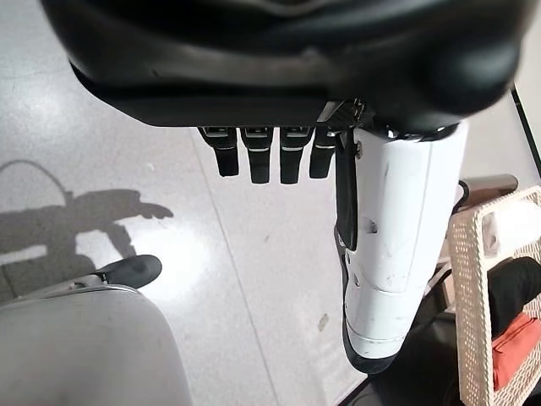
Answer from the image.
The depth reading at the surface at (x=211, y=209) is 708mm.
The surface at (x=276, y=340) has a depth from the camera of 785mm.
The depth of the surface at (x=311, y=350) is 857mm.
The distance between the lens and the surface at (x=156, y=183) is 642mm.
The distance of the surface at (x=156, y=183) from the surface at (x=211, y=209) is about 144mm.
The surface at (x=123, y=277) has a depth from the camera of 583mm.
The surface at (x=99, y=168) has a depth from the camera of 586mm.
